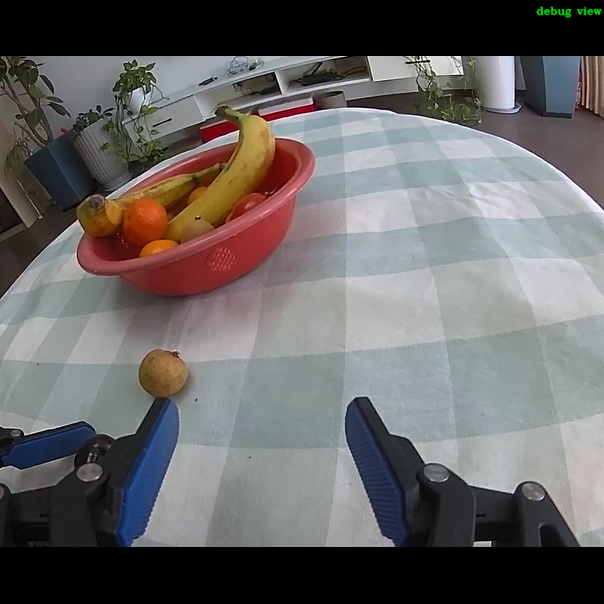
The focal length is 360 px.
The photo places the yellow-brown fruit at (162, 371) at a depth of 17.5 centimetres.
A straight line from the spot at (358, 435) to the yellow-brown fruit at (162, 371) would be 11.6 centimetres long.
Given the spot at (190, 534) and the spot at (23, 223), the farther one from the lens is the spot at (23, 223).
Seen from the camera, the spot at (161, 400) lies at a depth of 10.5 centimetres.
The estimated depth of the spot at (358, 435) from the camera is 10.4 centimetres.
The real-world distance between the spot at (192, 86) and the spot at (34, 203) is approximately 176.0 centimetres.
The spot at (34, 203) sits 232.5 centimetres from the camera.
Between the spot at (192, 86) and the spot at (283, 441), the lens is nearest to the spot at (283, 441).
